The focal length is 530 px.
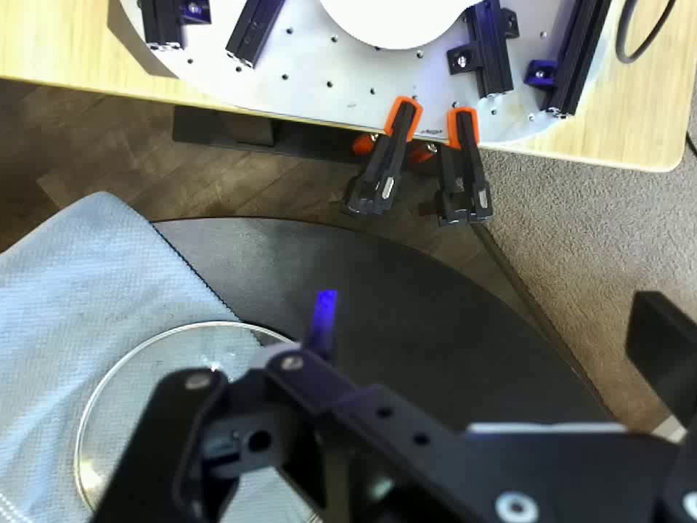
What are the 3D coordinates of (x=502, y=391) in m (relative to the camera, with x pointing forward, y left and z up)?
(0.594, -0.176, -0.148)

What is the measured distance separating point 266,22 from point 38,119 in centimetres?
98.5

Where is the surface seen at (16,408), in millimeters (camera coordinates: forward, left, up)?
(542, 320, -143)

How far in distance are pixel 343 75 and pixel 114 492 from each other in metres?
0.517

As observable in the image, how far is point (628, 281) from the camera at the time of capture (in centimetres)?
135.9

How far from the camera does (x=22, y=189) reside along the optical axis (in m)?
1.288

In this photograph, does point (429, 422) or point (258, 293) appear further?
point (258, 293)

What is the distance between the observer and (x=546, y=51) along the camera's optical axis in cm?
55.2

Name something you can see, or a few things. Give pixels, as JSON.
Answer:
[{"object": "lid", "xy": [148, 383]}]

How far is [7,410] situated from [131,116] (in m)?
0.913

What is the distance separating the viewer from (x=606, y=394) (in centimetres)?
138.2

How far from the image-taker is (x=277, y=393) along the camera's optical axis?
11.1cm

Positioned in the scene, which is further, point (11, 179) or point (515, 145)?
point (11, 179)

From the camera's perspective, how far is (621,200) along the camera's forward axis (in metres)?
1.339

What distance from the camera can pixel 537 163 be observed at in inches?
51.93

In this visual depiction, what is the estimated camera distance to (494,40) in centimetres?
52.6

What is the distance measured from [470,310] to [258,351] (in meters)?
0.234

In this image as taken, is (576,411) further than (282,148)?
No
